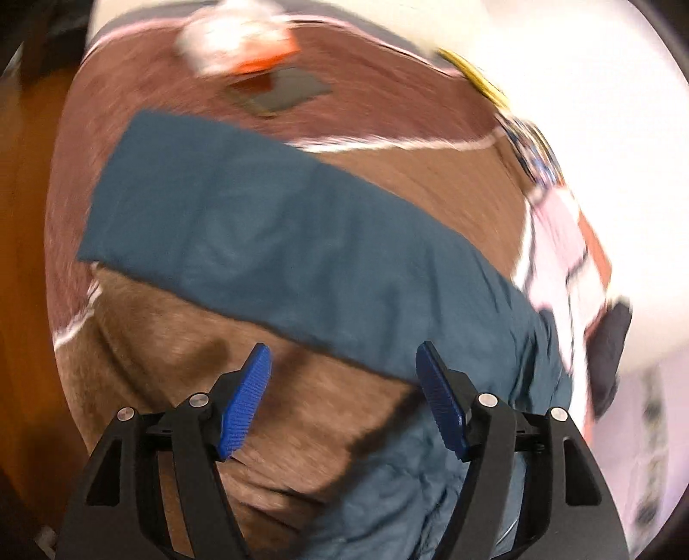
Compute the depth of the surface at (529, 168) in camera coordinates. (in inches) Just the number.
34.6
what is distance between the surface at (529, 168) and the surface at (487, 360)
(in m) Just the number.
1.117
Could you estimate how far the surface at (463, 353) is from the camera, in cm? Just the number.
19.6
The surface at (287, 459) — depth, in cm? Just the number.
13.7
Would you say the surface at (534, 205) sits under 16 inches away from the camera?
nope
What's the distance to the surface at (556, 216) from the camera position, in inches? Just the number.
35.1
